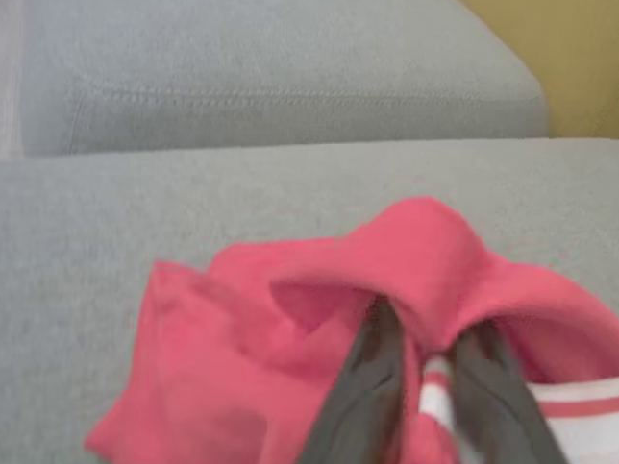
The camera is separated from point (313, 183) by 29.3cm.
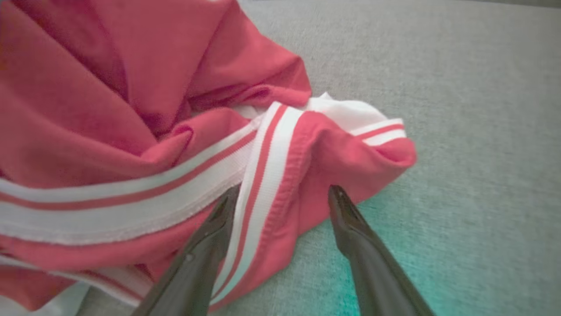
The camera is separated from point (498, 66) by 13.2cm.
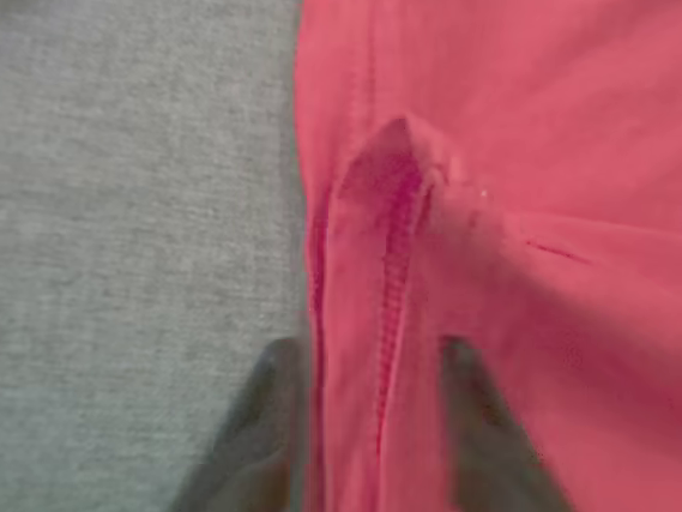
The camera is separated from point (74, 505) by 9.1cm.
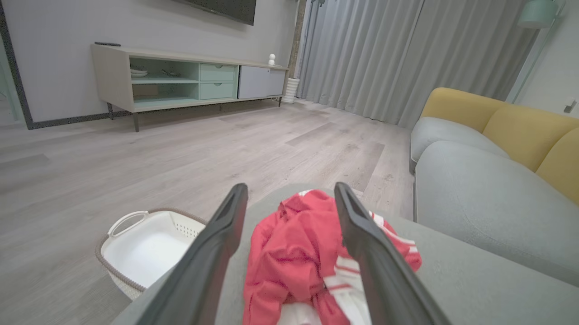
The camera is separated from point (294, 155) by 163.6cm.
